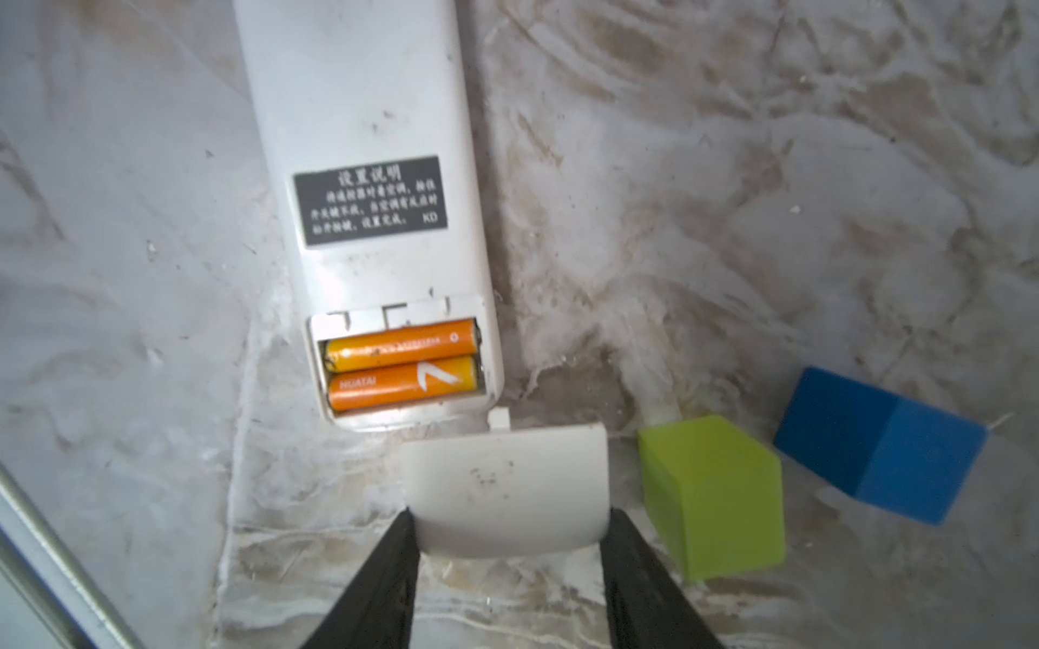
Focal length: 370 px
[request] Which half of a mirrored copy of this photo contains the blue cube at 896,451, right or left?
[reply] Left
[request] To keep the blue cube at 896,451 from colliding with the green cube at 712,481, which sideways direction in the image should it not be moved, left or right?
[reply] Left
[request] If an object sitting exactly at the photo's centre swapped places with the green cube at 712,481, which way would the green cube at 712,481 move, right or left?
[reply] Left
